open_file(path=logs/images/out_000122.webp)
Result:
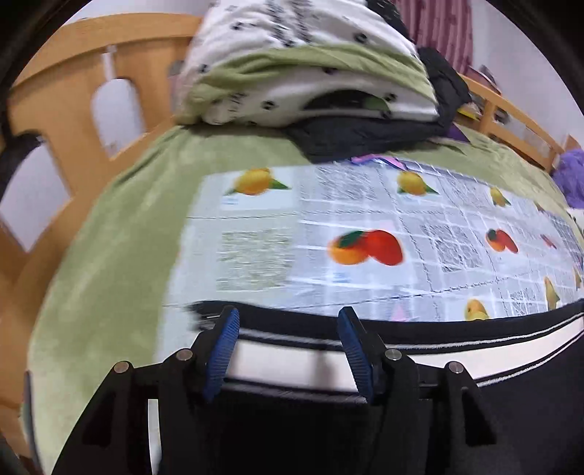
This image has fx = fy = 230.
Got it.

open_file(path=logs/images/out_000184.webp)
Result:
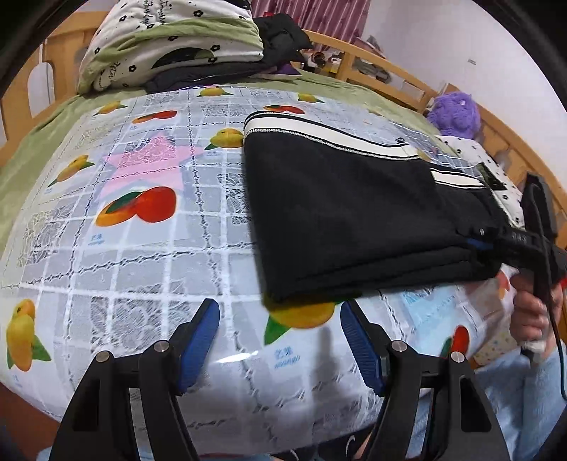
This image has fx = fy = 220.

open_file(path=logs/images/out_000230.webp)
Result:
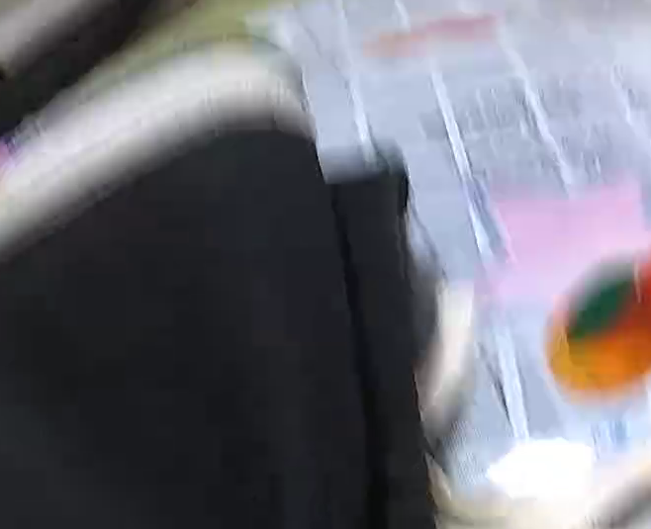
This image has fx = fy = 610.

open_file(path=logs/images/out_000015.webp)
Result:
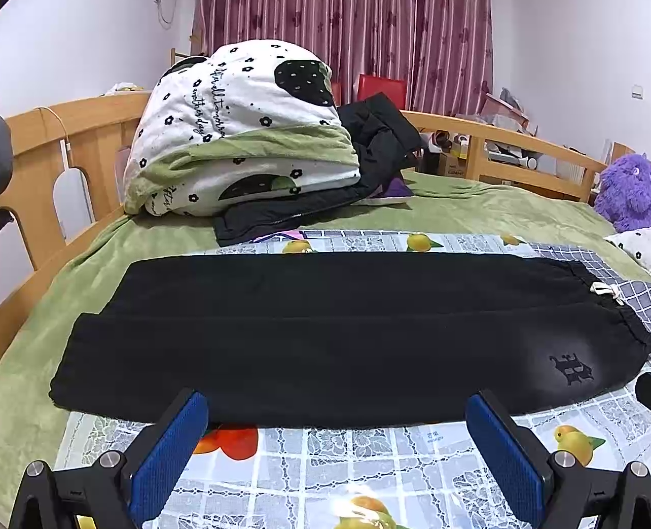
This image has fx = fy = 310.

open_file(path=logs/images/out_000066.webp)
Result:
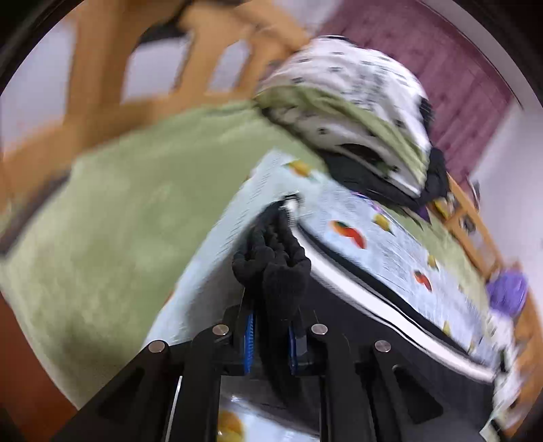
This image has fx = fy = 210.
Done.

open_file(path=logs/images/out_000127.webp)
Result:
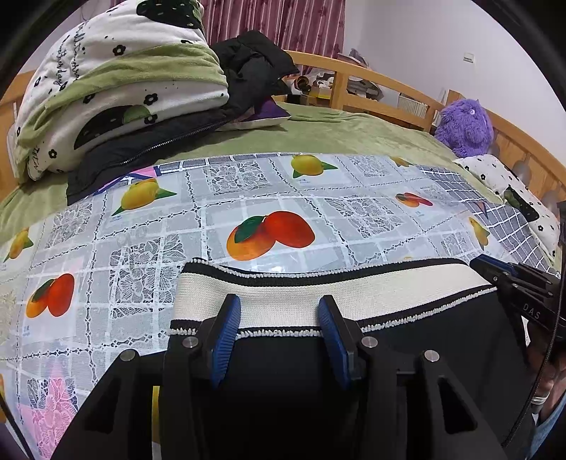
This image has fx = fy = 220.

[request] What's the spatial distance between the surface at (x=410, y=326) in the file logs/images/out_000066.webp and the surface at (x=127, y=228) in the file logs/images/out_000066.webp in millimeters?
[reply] approx. 406 mm
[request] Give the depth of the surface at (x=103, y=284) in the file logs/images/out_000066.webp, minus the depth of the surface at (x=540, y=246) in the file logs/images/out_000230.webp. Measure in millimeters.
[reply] -75 mm
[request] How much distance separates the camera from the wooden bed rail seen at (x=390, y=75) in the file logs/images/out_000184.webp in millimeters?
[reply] approx. 1463 mm
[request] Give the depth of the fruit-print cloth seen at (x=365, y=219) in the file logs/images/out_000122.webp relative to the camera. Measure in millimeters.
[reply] approx. 255 mm
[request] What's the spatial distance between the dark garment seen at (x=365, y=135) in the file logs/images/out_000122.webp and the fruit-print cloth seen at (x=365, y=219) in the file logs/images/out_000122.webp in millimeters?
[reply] approx. 223 mm
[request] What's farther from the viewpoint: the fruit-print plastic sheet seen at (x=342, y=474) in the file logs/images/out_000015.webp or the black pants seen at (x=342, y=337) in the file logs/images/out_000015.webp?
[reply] the black pants
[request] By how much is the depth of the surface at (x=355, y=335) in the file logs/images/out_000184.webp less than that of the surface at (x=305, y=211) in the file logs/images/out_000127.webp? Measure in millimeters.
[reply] 146 mm
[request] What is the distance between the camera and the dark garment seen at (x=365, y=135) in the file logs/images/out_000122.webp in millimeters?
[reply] approx. 368 mm
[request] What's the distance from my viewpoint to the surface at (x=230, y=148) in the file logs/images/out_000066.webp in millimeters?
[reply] approx. 377 mm
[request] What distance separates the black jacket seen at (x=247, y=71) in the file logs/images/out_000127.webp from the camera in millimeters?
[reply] approx. 386 mm
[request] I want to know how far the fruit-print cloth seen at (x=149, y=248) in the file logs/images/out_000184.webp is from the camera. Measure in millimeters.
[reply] approx. 146 mm
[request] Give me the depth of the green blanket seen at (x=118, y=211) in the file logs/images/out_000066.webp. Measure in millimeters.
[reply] approx. 180 mm
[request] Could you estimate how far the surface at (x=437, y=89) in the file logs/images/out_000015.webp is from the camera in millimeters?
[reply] approx. 2098 mm
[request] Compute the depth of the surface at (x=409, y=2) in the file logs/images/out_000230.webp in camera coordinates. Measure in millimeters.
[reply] approx. 399 mm
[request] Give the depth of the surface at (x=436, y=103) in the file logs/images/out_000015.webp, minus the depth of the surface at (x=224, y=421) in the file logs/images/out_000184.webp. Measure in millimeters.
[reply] 2069 mm
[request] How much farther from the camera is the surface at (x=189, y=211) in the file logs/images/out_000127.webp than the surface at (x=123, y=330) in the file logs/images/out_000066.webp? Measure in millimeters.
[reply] 96 mm
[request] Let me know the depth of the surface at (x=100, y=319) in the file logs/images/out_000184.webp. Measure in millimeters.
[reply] approx. 104 mm
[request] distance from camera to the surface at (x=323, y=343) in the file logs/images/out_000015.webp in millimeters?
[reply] approx. 352 mm
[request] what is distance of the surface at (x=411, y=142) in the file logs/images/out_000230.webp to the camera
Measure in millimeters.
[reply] approx. 279 mm
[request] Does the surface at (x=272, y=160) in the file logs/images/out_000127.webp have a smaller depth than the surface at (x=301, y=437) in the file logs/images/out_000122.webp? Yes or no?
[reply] no
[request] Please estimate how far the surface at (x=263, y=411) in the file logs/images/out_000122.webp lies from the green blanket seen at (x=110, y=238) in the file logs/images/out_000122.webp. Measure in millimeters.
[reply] approx. 295 mm
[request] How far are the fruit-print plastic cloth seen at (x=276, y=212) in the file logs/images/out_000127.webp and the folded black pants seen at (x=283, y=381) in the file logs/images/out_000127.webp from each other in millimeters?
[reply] approx. 170 mm
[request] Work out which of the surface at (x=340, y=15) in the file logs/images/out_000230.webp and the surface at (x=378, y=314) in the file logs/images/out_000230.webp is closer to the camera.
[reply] the surface at (x=378, y=314) in the file logs/images/out_000230.webp
